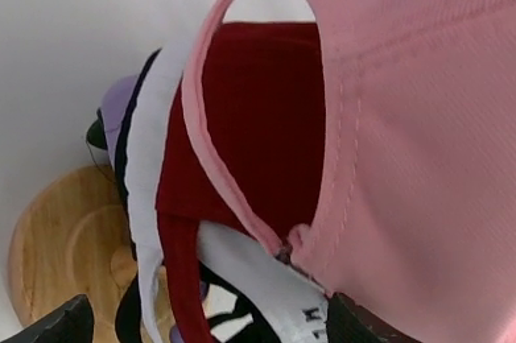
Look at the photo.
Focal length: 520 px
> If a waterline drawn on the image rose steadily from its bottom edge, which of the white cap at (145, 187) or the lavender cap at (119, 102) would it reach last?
The lavender cap.
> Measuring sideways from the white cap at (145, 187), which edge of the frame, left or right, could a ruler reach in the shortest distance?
Left.
